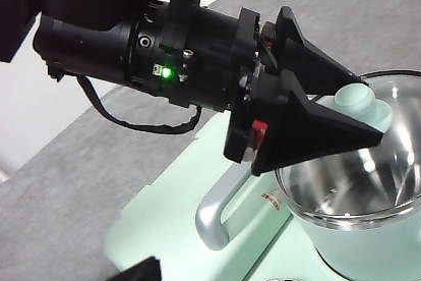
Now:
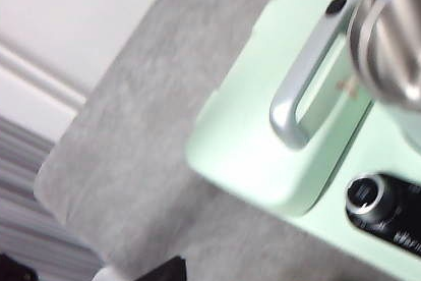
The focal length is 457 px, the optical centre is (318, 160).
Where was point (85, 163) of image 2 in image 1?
out of view
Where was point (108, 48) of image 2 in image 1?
[43, 130]
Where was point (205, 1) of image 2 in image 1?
[155, 104]
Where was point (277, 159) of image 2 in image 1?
[195, 257]
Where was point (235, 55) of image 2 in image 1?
[173, 156]
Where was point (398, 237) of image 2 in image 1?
out of view
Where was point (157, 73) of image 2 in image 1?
[91, 162]
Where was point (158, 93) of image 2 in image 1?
[87, 180]
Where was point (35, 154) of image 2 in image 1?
out of view
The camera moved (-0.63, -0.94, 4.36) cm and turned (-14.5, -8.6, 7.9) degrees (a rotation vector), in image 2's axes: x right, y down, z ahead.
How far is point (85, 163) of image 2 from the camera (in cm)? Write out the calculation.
Same point in image 1: out of view, so can't triangulate
Estimated depth ≈ 72.2 cm
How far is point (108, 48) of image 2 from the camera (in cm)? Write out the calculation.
Same point in image 1: (43, 130)
Lens distortion: small
Without the rotation = (43, 130) rotated by (14.5, 8.6, -7.9) degrees = (112, 49)
Parallax in x = 112 − 108 = 4 px, too small to triangulate
Estimated depth ≈ 143.7 cm
